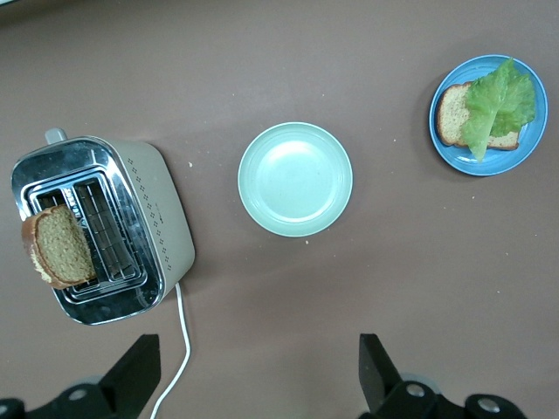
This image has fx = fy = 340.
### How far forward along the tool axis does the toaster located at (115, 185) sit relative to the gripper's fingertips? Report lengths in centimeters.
Still 27.5 centimeters.

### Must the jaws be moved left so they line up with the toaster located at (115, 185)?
Yes.

